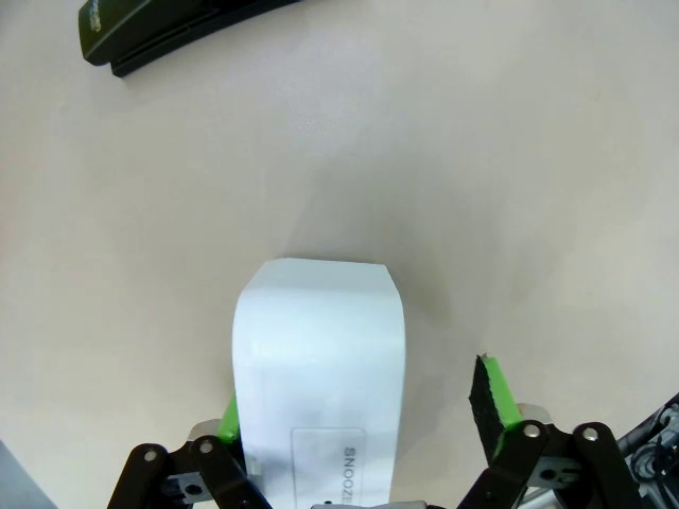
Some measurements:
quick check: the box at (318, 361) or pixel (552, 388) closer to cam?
the box at (318, 361)
